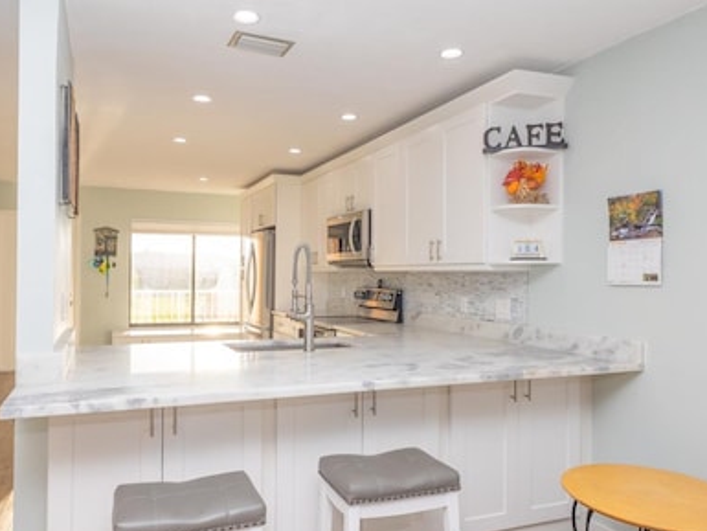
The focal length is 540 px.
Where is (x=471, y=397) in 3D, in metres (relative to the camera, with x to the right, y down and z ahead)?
(0.51, 0.59, 2.47)

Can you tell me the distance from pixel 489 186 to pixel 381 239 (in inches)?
46.7

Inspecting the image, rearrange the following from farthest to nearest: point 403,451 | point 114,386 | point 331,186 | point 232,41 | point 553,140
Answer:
1. point 331,186
2. point 553,140
3. point 232,41
4. point 403,451
5. point 114,386

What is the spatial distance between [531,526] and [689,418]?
2.82 feet

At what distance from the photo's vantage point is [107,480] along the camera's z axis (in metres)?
1.80

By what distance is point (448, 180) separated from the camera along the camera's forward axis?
321 centimetres

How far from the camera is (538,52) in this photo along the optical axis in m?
2.71

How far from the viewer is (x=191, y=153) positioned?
4.62m

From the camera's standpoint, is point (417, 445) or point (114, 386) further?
point (417, 445)

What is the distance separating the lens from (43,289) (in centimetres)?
168

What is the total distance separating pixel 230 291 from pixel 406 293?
139 inches

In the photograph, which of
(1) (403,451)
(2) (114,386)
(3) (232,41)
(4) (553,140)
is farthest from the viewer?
(4) (553,140)

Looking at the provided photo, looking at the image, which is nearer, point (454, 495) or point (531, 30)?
point (454, 495)

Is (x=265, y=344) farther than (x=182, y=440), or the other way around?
(x=265, y=344)

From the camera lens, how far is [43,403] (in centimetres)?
150

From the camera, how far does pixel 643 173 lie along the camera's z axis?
253 cm

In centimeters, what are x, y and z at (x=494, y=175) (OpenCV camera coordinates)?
(73, -47, 295)

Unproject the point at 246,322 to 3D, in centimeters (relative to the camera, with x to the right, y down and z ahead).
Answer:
(-119, 63, 588)

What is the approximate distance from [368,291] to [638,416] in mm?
2527

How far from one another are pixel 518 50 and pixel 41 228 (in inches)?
88.3

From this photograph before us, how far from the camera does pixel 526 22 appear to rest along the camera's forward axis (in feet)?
7.84

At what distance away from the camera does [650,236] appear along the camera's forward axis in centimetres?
248

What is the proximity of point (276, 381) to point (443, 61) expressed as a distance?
6.00ft
